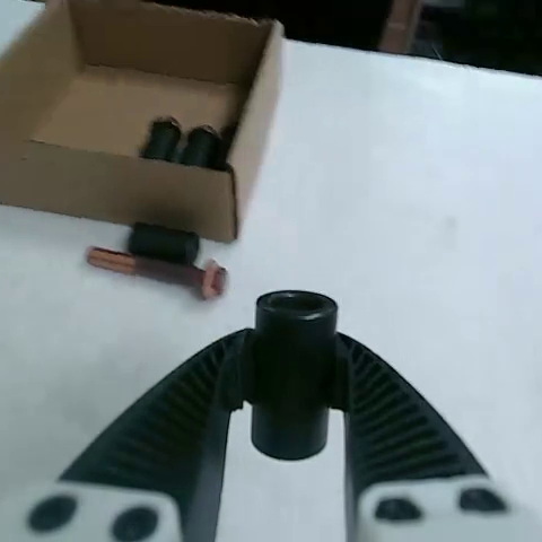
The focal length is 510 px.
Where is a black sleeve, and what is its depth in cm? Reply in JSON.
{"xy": [293, 366], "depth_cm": 12.7}
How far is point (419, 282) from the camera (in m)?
0.285
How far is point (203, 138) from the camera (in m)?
0.315
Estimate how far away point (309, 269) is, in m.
0.283
